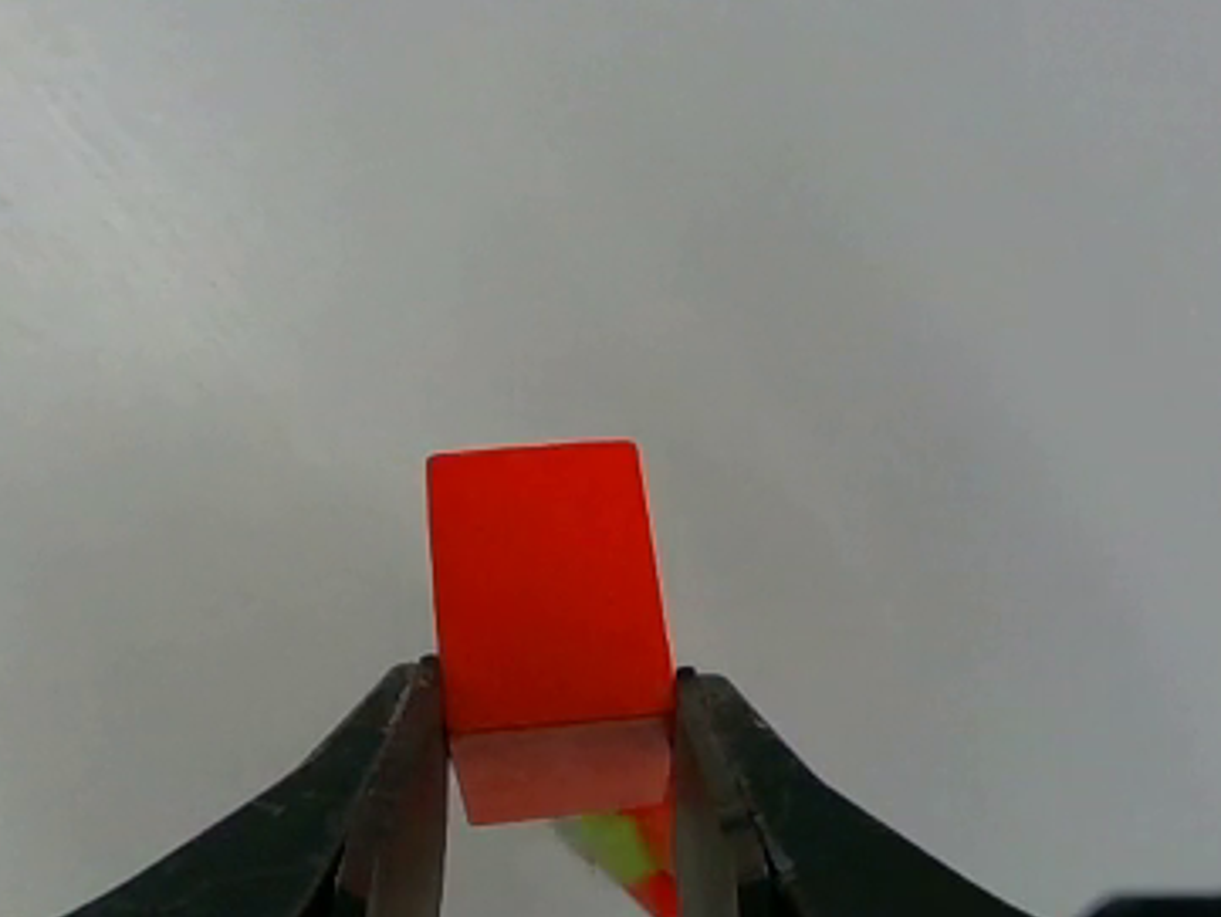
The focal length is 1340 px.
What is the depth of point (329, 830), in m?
0.095
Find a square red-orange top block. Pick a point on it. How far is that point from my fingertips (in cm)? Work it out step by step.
Where the fingertips would meet: pixel (556, 699), depth ≈ 14.9 cm
Square red-orange top block: pixel (549, 617), depth ≈ 14.7 cm
Forward = object depth - fingertip depth = 14.7 - 14.9 = -0.2 cm
Right of the fingertips ≈ -0.1 cm
Down from the fingertips ≈ -0.9 cm
Distance = √(forward² + right² + down²) = √((-0.2)² + (-0.1)² + (-0.9)²) = 0.9 cm
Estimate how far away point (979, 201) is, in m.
0.358
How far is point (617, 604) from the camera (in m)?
0.148
